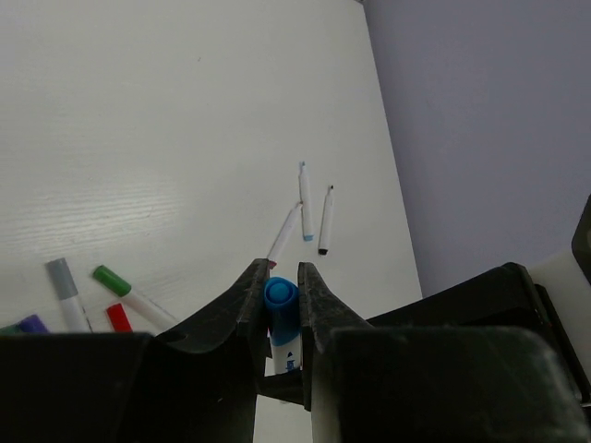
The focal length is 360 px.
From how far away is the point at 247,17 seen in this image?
1.545ft

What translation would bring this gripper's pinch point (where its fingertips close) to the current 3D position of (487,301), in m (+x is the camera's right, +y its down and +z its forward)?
(0.085, 0.015, 0.001)

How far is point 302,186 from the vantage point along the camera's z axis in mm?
505

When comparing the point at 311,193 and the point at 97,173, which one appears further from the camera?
the point at 311,193

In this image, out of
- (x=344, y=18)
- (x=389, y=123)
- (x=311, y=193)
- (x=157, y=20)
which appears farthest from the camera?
(x=389, y=123)

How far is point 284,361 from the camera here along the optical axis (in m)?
0.147

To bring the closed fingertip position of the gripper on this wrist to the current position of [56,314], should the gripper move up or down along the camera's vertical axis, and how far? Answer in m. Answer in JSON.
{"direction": "down", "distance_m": 0.049}

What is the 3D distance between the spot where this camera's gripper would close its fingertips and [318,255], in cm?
36.7

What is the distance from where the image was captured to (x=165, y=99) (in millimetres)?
363

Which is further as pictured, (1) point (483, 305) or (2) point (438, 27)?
(2) point (438, 27)

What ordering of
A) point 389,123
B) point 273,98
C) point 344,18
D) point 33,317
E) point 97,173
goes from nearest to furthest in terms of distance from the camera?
point 33,317, point 97,173, point 273,98, point 344,18, point 389,123

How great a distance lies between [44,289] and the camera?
0.866 feet

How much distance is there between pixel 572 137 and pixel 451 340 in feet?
2.416

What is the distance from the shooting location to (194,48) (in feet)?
1.306

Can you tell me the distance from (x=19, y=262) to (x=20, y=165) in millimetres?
71

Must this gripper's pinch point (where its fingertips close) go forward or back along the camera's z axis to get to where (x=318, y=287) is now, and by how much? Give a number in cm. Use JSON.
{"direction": "back", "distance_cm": 4.1}

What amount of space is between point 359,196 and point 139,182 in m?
0.385

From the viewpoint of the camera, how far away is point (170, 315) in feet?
1.101

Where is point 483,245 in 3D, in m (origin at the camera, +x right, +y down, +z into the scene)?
(0.368, 0.036, 0.714)

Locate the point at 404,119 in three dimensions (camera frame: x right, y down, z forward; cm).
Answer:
(22.7, -22.7, 76.4)

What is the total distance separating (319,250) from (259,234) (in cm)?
11.4

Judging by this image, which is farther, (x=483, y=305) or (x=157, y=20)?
(x=157, y=20)

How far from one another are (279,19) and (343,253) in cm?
35.8

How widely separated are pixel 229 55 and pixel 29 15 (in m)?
0.206

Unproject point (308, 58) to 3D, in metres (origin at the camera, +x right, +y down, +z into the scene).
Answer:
(0.017, -0.264, 0.565)

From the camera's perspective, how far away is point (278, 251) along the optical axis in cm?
45.1

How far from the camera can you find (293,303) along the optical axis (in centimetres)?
11.5
